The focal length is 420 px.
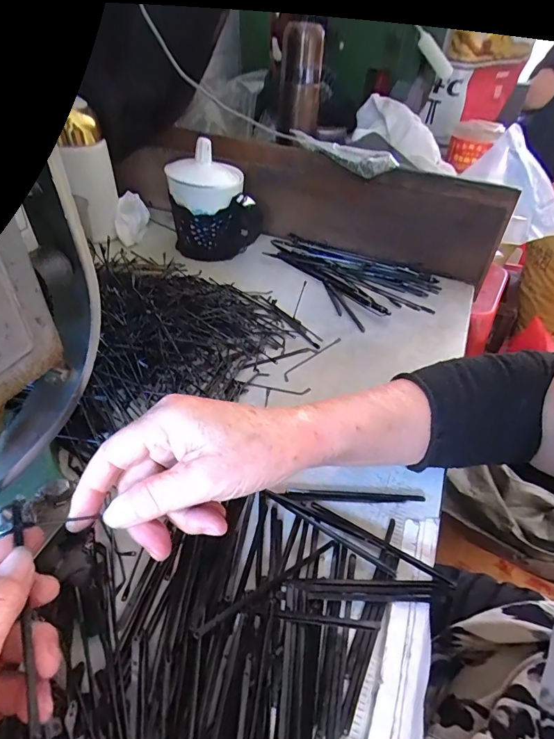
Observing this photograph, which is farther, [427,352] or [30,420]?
[427,352]

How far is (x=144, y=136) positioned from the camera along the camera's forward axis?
1.881 ft

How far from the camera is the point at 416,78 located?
0.697 meters

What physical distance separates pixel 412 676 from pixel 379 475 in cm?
12.5

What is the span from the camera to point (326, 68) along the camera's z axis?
775 millimetres

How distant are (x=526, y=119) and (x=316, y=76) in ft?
3.877

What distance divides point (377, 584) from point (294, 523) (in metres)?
0.063

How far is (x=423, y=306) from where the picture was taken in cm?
48.6

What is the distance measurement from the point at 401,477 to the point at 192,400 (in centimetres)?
17.6

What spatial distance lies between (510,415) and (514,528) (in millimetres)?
340

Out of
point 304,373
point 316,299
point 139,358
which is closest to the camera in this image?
point 139,358

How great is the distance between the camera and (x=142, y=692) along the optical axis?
207 mm

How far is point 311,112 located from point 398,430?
56.3 cm

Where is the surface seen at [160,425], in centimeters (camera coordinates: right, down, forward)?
(-6.0, 2.9, 21.7)

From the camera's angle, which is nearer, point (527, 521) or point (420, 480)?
point (420, 480)

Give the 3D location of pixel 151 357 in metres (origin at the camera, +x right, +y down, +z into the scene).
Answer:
(-0.107, -0.010, 0.357)

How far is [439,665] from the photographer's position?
0.339m

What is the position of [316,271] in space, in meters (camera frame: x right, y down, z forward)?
(0.050, -0.123, 0.524)

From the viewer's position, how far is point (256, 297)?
18.92 inches

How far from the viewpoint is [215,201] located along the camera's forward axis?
1.595ft

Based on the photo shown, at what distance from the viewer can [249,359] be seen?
1.315 ft

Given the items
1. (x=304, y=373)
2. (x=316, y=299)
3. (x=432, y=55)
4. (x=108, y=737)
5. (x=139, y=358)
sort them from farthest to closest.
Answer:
1. (x=432, y=55)
2. (x=316, y=299)
3. (x=304, y=373)
4. (x=139, y=358)
5. (x=108, y=737)
